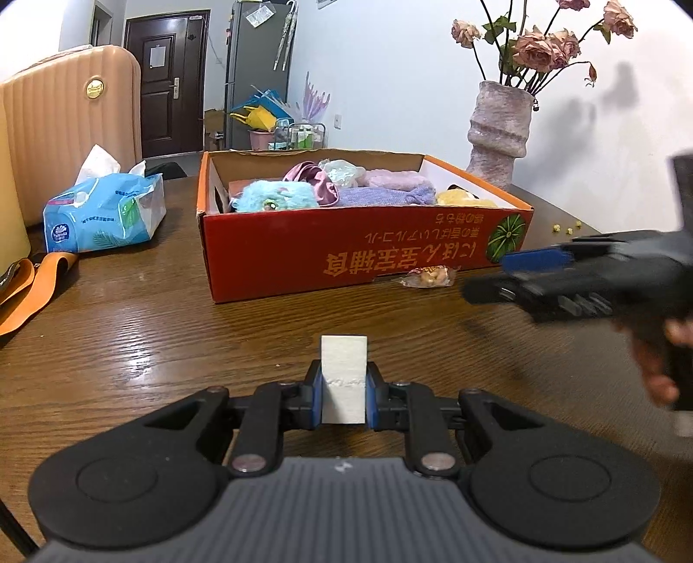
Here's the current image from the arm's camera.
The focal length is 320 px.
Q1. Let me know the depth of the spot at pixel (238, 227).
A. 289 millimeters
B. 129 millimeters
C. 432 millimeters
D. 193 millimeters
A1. D

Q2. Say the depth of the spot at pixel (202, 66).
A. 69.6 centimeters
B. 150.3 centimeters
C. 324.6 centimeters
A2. C

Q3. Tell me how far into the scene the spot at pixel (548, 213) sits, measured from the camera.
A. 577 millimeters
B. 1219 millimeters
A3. A

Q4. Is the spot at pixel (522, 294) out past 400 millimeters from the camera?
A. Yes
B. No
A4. B

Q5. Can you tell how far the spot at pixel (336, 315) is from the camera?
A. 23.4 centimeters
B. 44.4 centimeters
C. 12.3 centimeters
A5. A

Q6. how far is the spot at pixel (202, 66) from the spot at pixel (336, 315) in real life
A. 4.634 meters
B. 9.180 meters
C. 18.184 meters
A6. A

